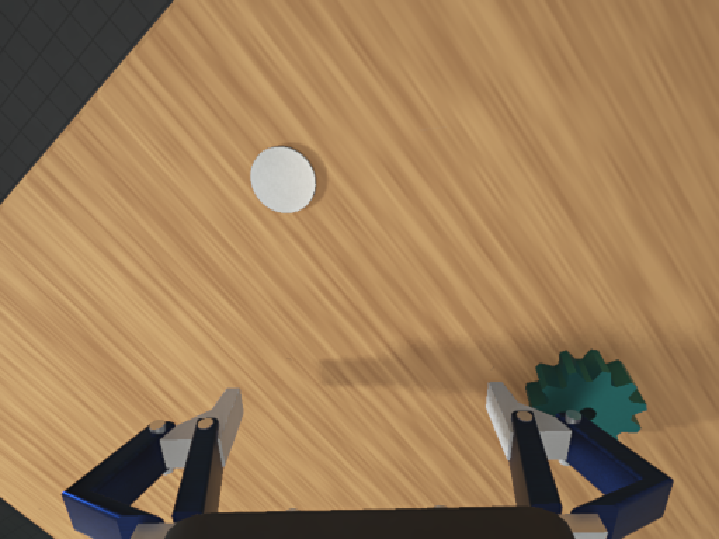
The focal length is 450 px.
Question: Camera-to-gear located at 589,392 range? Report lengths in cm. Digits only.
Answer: 14.4

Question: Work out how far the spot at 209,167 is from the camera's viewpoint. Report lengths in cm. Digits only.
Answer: 14.4

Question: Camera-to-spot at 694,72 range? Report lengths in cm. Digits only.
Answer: 11.3

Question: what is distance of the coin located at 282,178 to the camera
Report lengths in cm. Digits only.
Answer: 14.0

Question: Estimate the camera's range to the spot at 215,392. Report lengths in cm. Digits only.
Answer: 18.6

